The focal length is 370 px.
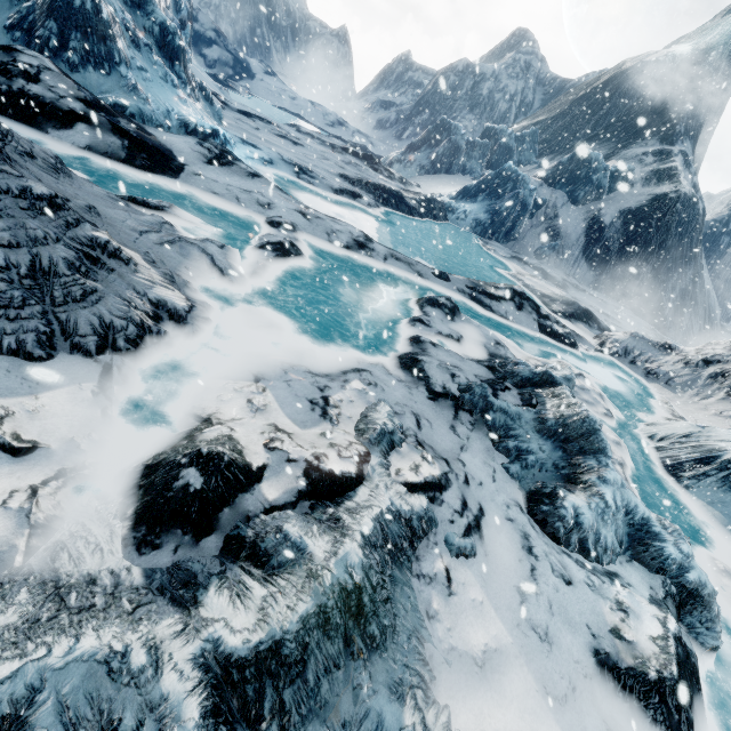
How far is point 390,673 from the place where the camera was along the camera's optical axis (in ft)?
9.71

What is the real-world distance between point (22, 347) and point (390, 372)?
201 inches

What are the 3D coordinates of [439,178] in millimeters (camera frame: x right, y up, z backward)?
(8207, 20805, -40719)

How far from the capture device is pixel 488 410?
6559 millimetres

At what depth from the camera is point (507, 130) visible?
4578 cm

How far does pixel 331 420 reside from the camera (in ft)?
16.1

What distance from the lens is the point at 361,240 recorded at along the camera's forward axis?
12.7 metres

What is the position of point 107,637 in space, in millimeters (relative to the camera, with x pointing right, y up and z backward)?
(-1535, -1623, -2178)

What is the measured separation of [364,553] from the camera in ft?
10.8

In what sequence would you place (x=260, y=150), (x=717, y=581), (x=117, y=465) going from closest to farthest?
(x=117, y=465)
(x=717, y=581)
(x=260, y=150)

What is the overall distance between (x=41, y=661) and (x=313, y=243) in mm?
10771

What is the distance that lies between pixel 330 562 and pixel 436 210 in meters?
29.1

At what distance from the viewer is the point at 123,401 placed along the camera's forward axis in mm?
4188

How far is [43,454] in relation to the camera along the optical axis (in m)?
3.25

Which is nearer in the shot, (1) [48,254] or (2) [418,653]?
(2) [418,653]

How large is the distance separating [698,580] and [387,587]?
469cm

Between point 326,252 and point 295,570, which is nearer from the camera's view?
point 295,570

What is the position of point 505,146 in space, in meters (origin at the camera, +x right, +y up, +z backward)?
(17.30, 27.04, -45.19)

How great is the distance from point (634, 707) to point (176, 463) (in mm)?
5212

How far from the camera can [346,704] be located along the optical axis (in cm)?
268

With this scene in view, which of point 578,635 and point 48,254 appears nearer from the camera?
point 578,635

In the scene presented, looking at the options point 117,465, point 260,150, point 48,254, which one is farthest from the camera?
point 260,150

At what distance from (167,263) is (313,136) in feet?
103
